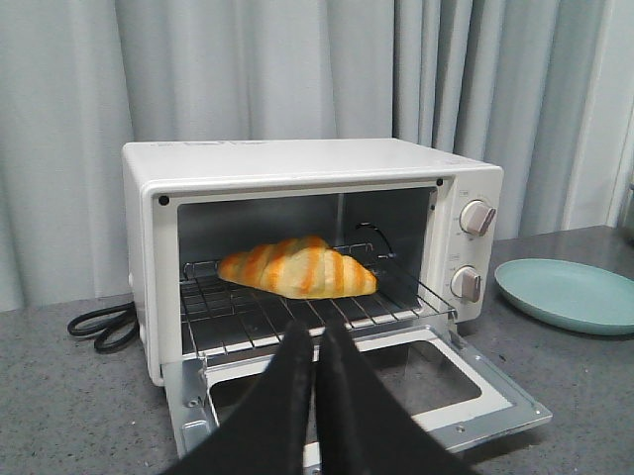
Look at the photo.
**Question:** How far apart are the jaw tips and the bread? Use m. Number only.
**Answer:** 0.333

